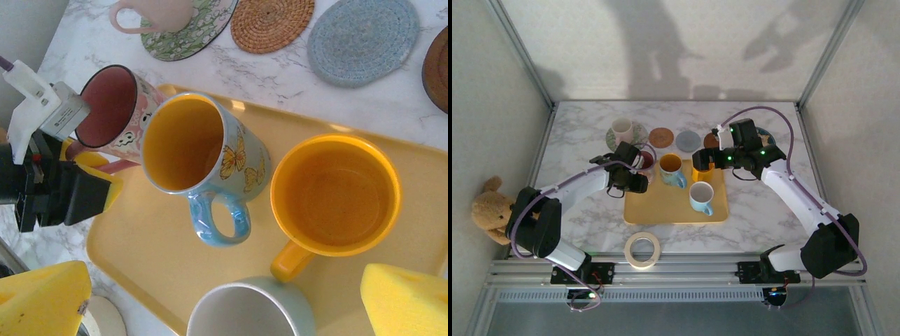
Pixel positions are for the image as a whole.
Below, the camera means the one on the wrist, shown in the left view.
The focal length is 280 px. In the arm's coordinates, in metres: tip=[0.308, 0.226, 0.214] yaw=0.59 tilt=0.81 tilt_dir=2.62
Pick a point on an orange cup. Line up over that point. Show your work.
Orange cup: pixel (336, 192)
Where the gripper would land: (297, 262)
Error right in the picture ≈ 0.026 m
Error up in the picture ≈ 0.061 m
Picture right, in the arm's axes = (cos(yaw), sin(yaw)) = (cos(0.59), sin(0.59)) = (0.831, 0.556)
Picture up, in the arm's axes = (-sin(yaw), cos(yaw)) = (-0.556, 0.831)
Move = error right · picture right + error up · picture up = 0.026 · (0.831, 0.556) + 0.061 · (-0.556, 0.831) = (-0.012, 0.065) m
Target = tip + move = (0.308, 0.226) + (-0.012, 0.065) = (0.296, 0.291) m
Length of the move = √((-0.012)² + 0.065²) = 0.066 m
Already lined up (within 0.02 m)? 0.066 ≥ 0.02, so no
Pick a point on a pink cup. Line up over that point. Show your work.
Pink cup: pixel (113, 105)
Where the gripper would land: (297, 262)
Error right in the picture ≈ -0.186 m
Error up in the picture ≈ 0.161 m
Picture right, in the arm's axes = (cos(yaw), sin(yaw)) = (cos(0.59), sin(0.59)) = (0.831, 0.556)
Picture up, in the arm's axes = (-sin(yaw), cos(yaw)) = (-0.556, 0.831)
Move = error right · picture right + error up · picture up = -0.186 · (0.831, 0.556) + 0.161 · (-0.556, 0.831) = (-0.244, 0.030) m
Target = tip + move = (0.308, 0.226) + (-0.244, 0.030) = (0.064, 0.256) m
Length of the move = √((-0.244)² + 0.030²) = 0.246 m
Already lined up (within 0.02 m)? 0.246 ≥ 0.02, so no
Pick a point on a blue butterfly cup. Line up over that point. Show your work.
Blue butterfly cup: pixel (199, 150)
Where the gripper would land: (297, 262)
Error right in the picture ≈ -0.110 m
Error up in the picture ≈ 0.117 m
Picture right, in the arm's axes = (cos(yaw), sin(yaw)) = (cos(0.59), sin(0.59)) = (0.831, 0.556)
Picture up, in the arm's axes = (-sin(yaw), cos(yaw)) = (-0.556, 0.831)
Move = error right · picture right + error up · picture up = -0.110 · (0.831, 0.556) + 0.117 · (-0.556, 0.831) = (-0.156, 0.036) m
Target = tip + move = (0.308, 0.226) + (-0.156, 0.036) = (0.152, 0.262) m
Length of the move = √((-0.156)² + 0.036²) = 0.160 m
Already lined up (within 0.02 m)? 0.160 ≥ 0.02, so no
